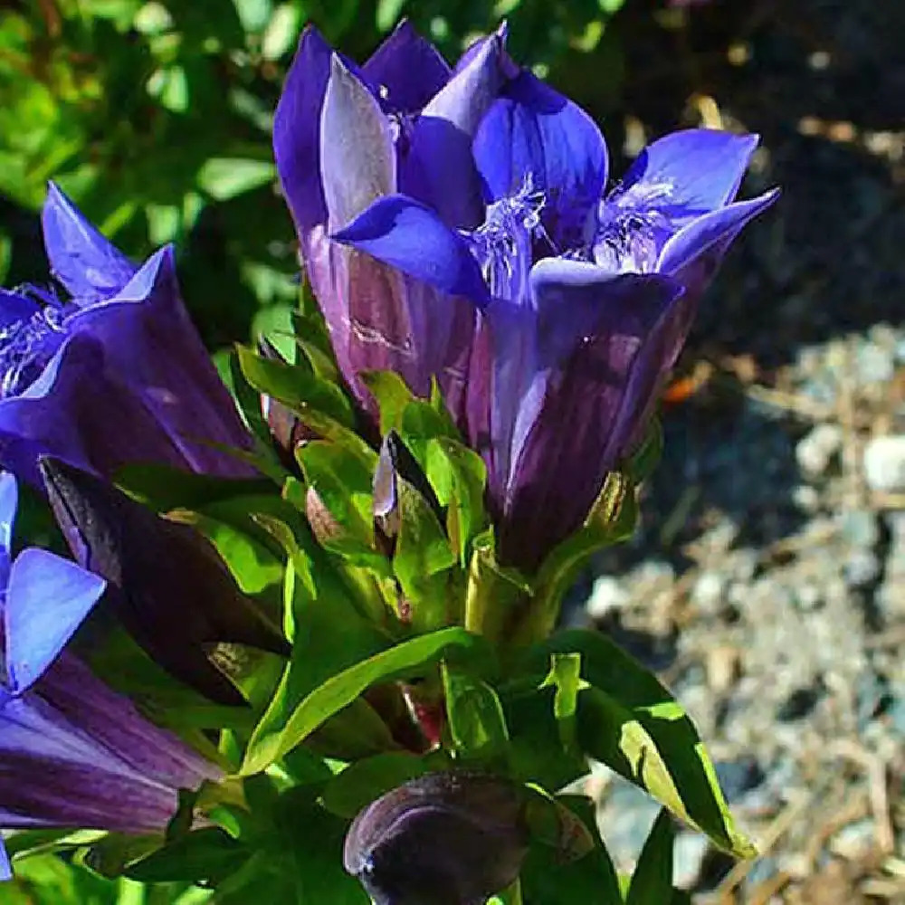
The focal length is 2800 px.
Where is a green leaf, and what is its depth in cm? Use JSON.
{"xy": [353, 687], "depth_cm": 24.3}
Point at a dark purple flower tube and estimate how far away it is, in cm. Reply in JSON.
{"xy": [566, 293], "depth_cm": 23.7}
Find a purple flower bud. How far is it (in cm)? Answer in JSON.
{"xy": [157, 578], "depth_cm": 24.8}
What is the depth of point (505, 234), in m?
0.242
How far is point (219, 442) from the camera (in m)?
0.262
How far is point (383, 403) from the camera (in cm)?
25.1
